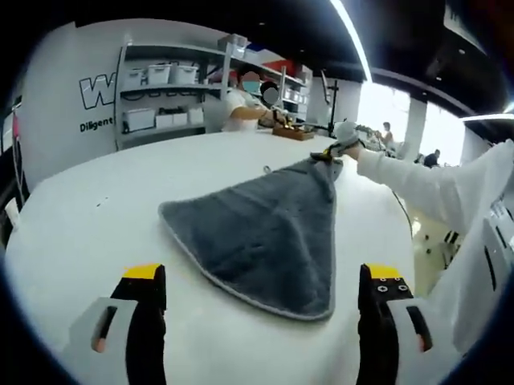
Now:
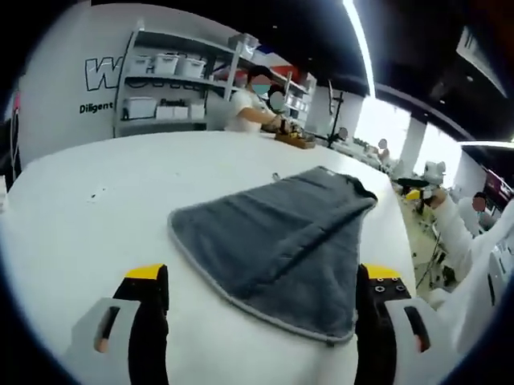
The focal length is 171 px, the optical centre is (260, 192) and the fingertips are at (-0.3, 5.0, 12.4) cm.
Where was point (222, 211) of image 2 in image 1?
[206, 206]
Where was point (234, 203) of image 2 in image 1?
[219, 197]
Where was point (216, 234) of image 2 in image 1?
[201, 226]
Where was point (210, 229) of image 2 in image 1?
[195, 222]
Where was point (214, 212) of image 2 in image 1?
[199, 208]
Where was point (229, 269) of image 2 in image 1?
[216, 256]
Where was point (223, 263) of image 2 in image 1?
[210, 251]
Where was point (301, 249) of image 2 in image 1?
[280, 234]
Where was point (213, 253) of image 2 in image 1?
[198, 242]
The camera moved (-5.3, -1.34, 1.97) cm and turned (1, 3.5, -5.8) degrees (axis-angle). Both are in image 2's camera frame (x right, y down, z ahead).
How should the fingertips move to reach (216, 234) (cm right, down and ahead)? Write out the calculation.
Same point in image 1: (201, 226)
Lens distortion: too large to triangulate
Depth by eye ≈ 24.1 cm
Right of the camera ≈ -6.5 cm
Down from the camera ≈ 6.2 cm
Offset = (right, down, depth) - fingertips = (-6.5, 6.2, 24.1) - (-0.3, 5.0, 12.4) = (-6.2, 1.2, 11.7) cm
Would closing now pinch that exact spot? no
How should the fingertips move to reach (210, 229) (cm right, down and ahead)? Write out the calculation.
Same point in image 1: (195, 222)
Lens distortion: small
With the camera's turn undone = (195, 222) rotated by (-1, -3.5, 5.8) degrees = (180, 218)
Disparity in x = 180 - 210 = -30 px
Pixels from centre = 180 - 260 = -80 px
Depth = (focal length · move right - pixels from centre · move ahead) / disparity = (171 · (-5.3) - (-80) · 1.97) / (-30) = (-906.3 - (-157.6)) / (-30) = -748.7 / (-30) = 25.0 cm
Right of the camera ≈ -7.7 cm
Down from the camera ≈ 5.7 cm
Offset = (right, down, depth) - fingertips = (-7.7, 5.7, 25.0) - (-0.3, 5.0, 12.4) = (-7.4, 0.7, 12.6) cm
Would closing now pinch that exact spot? no
